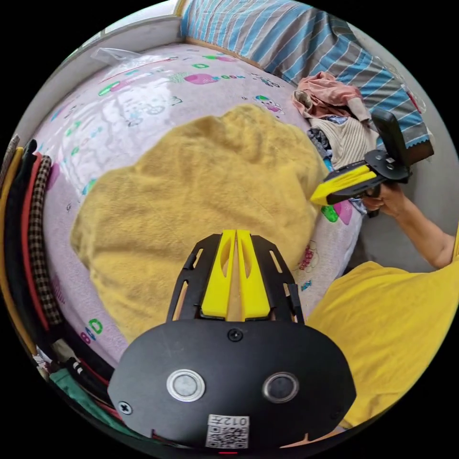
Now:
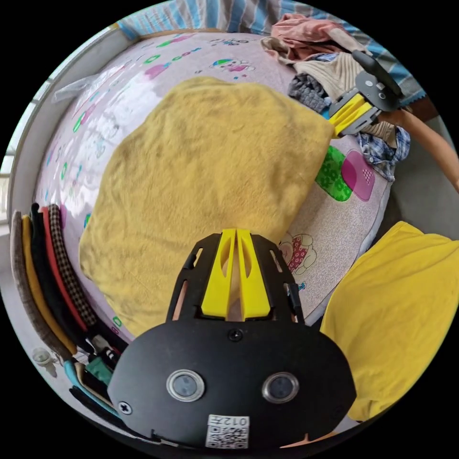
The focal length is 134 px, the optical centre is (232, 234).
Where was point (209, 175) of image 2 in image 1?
[274, 178]
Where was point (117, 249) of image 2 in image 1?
[160, 216]
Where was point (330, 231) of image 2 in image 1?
[326, 241]
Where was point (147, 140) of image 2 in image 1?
[223, 132]
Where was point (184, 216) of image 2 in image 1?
[254, 201]
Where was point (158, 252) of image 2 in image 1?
[223, 226]
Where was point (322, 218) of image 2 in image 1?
[321, 231]
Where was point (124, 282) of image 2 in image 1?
[155, 259]
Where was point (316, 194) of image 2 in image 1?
[318, 214]
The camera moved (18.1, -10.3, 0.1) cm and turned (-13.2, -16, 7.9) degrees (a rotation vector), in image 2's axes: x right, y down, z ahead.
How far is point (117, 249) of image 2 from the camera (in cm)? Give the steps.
Match in image 1: (160, 216)
Lens distortion: too large to triangulate
Depth ≈ 22.7 cm
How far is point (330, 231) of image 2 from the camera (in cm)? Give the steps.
Match in image 1: (326, 241)
Lens distortion: too large to triangulate
Depth ≈ 29.7 cm
